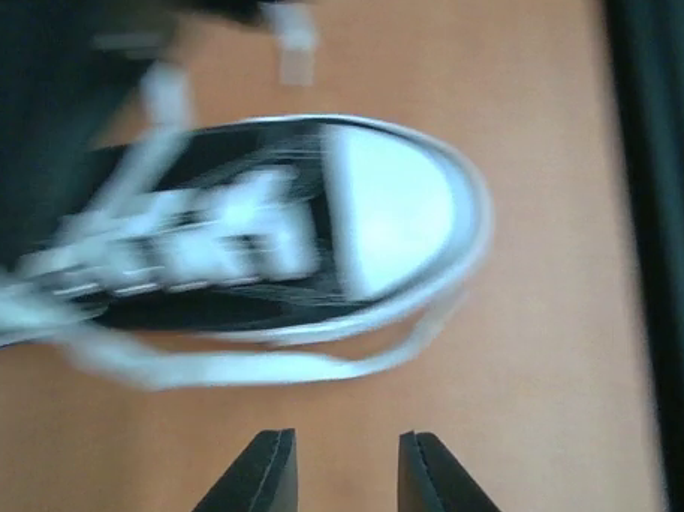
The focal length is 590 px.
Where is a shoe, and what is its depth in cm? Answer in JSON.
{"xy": [306, 228], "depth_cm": 20.3}
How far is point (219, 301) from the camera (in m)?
0.199
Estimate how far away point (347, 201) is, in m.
0.209
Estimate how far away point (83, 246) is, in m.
0.189
